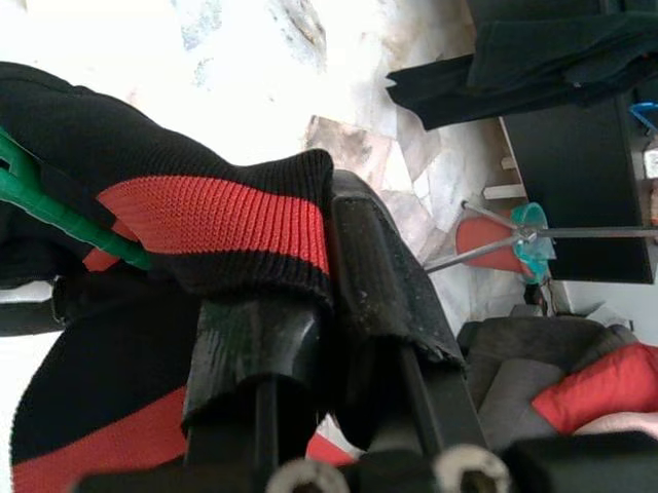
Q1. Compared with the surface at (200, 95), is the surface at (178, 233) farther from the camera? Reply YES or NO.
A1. NO.

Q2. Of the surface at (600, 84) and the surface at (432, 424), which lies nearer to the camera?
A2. surface at (432, 424)

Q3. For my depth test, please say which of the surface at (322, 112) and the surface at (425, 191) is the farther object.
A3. surface at (425, 191)

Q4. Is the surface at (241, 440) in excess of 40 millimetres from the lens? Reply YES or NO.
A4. YES.

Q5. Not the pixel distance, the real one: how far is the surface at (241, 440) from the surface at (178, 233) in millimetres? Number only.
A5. 34

